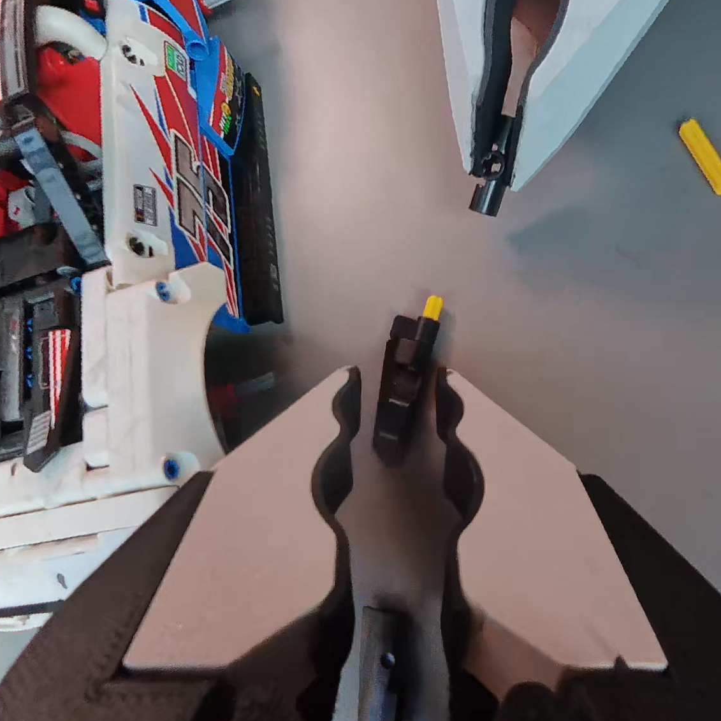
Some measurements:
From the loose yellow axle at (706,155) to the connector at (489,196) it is 6.0 cm.
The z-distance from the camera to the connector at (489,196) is 14.4 cm.
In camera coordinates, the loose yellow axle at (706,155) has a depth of 14.0 cm.
